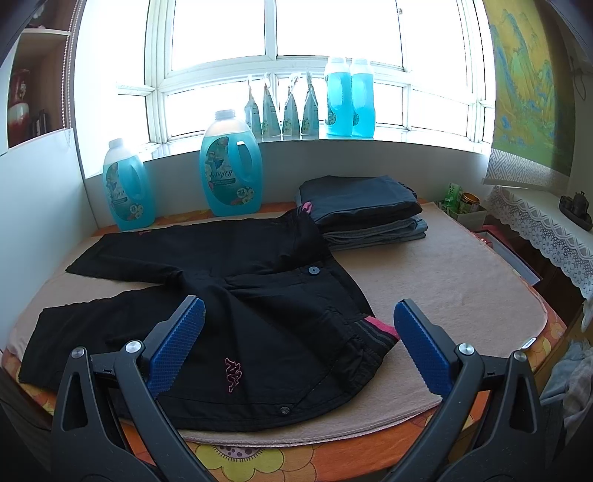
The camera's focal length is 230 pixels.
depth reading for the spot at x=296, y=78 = 60.9 cm
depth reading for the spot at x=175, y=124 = 110.5 cm
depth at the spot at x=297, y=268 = 36.4 cm
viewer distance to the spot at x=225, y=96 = 108.2 cm
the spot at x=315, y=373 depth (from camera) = 21.2 cm
